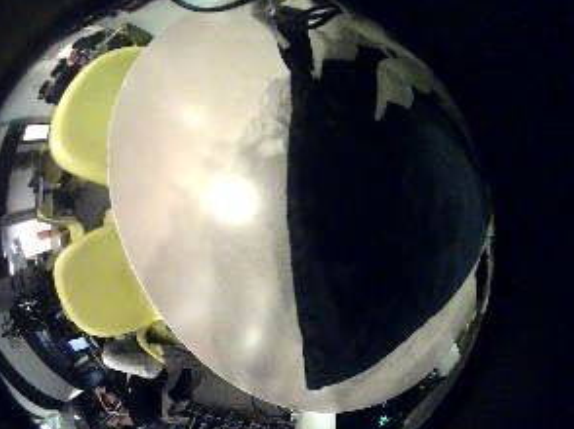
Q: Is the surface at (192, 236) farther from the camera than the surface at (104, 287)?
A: No
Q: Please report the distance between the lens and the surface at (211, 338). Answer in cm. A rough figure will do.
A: 9 centimeters
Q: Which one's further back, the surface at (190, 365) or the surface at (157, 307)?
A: The surface at (190, 365)
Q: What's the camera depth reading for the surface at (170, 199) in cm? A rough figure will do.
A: 9 centimeters
